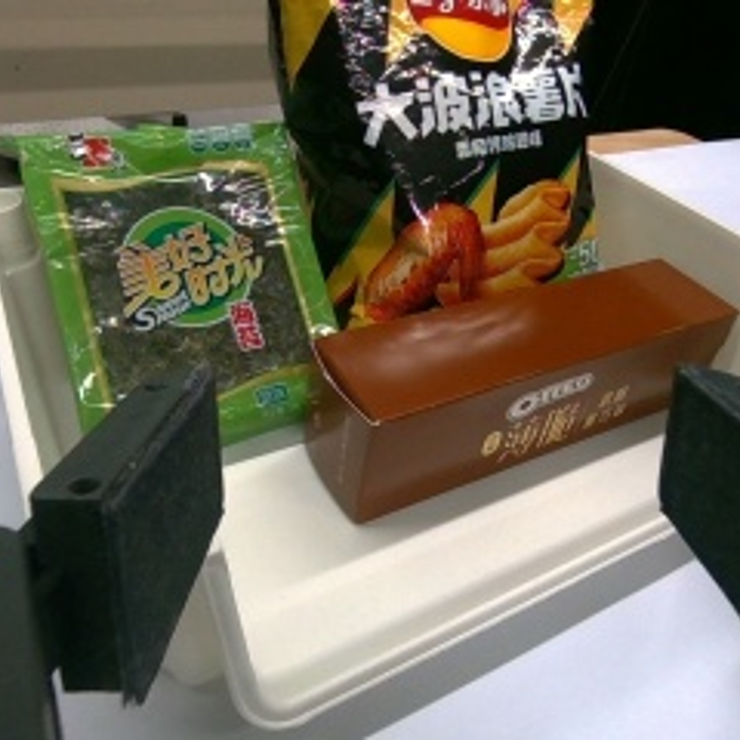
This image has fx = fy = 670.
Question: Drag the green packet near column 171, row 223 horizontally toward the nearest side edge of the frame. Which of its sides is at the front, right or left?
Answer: left

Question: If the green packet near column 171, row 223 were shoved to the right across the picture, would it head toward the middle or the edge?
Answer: the middle

